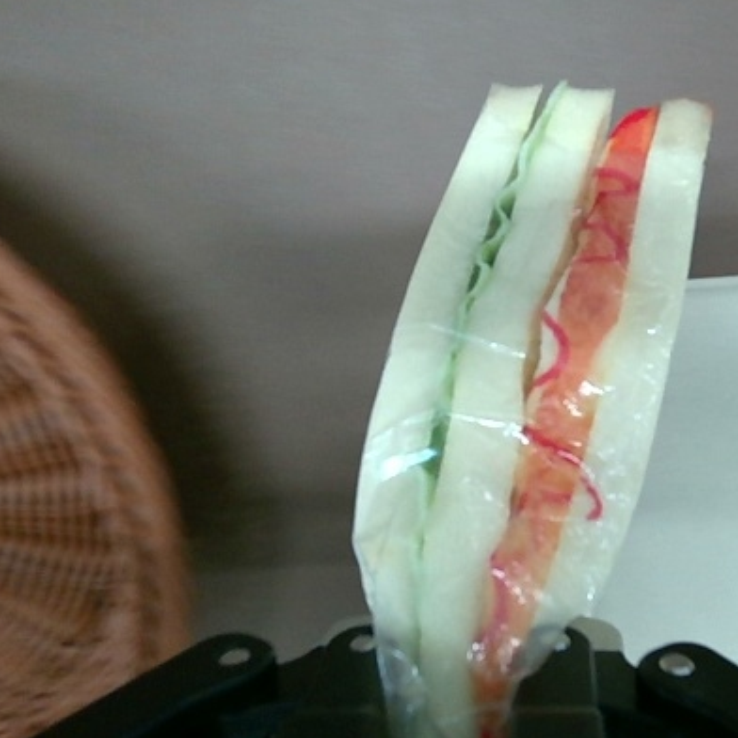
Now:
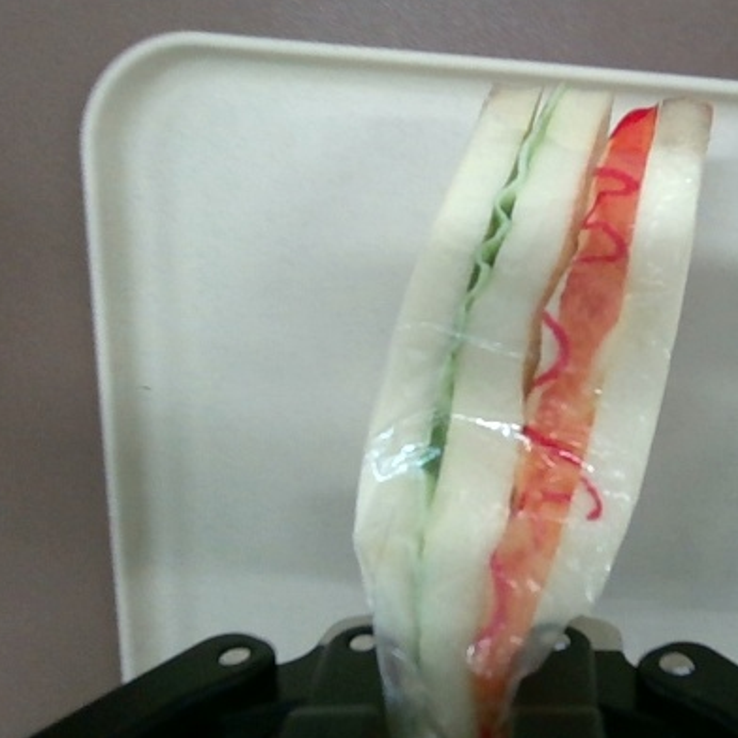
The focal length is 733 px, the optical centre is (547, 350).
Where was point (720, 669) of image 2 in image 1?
on the gripper
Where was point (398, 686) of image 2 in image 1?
on the gripper
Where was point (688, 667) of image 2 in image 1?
on the gripper
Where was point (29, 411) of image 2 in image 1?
hidden
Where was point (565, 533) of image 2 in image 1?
moved
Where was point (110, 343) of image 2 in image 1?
hidden
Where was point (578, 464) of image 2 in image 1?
moved
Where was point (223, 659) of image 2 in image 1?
on the gripper
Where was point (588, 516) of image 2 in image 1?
moved
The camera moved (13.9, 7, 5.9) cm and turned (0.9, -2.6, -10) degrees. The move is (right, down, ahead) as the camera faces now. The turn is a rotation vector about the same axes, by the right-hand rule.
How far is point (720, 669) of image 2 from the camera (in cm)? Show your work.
Match in image 1: it moves with the camera, so can't triangulate
Estimated depth ≈ 10.9 cm
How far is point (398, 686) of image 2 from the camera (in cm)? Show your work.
Match in image 1: it moves with the camera, so can't triangulate
Estimated depth ≈ 10.7 cm
